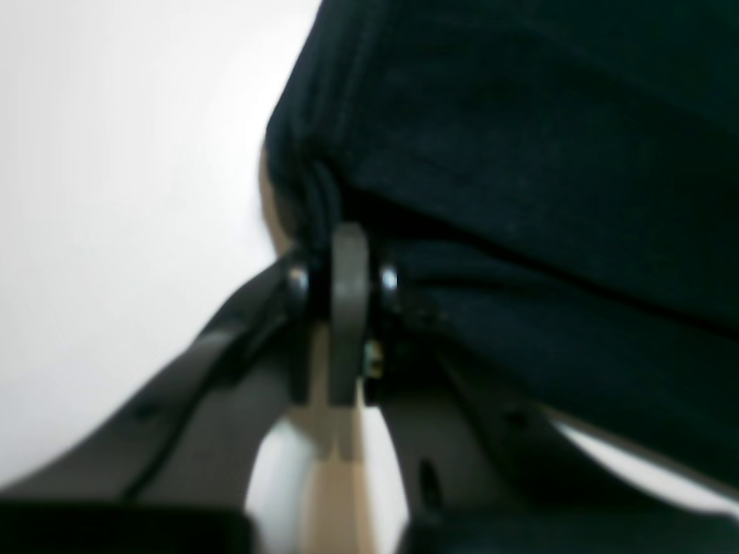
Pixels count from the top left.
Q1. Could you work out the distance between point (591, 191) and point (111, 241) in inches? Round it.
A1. 6 in

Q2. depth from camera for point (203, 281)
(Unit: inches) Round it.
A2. 5 in

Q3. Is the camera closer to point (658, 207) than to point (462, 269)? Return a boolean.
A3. false

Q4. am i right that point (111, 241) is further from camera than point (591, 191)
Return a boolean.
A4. false

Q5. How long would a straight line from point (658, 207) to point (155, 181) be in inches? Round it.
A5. 7 in

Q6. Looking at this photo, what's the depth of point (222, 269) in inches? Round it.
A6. 5 in

